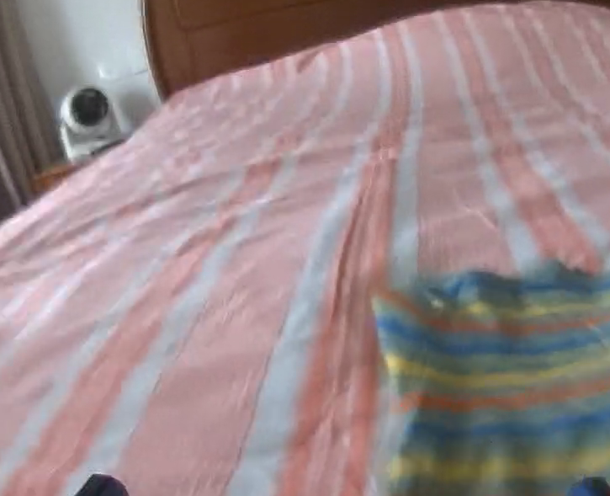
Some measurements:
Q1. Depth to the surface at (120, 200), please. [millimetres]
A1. around 829 mm

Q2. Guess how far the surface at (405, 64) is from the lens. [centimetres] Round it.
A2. around 136 cm

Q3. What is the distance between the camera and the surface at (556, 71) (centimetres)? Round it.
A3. around 118 cm

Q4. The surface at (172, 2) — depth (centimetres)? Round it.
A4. around 173 cm

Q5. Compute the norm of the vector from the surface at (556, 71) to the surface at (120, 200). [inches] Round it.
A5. around 43 in

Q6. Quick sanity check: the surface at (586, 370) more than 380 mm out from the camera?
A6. no

